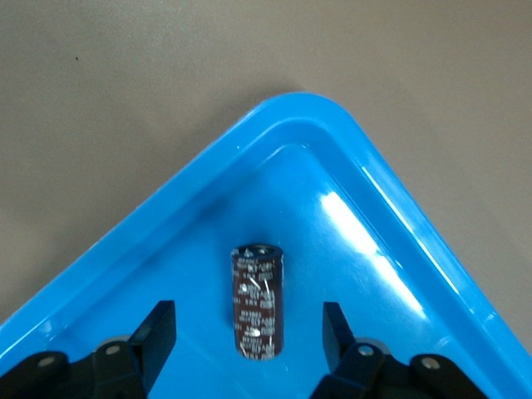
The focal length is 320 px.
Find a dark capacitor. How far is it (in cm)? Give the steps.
Pixel: (256, 300)
Edges: (257, 243), (257, 360)
Size in the image = 360 - 243 = 117 px
Actual size ≈ 6.6 cm
Distance from the camera = focal length · actual size / size in the image = 320 · 6.6 / 117 = 18.1 cm
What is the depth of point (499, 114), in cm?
19.2
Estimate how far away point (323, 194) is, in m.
0.20
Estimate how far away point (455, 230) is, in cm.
20.4
